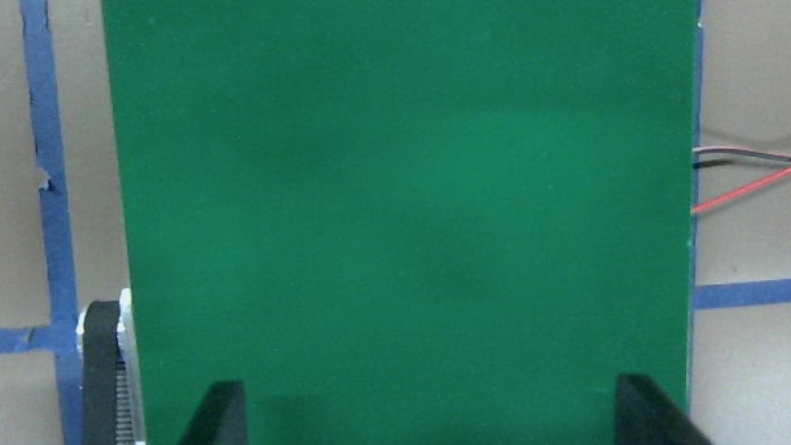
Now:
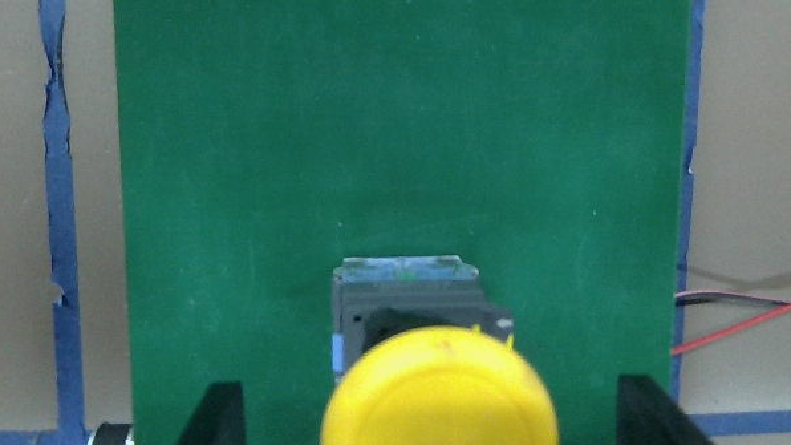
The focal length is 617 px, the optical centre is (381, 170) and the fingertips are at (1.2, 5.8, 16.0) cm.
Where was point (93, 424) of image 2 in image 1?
[84, 306]
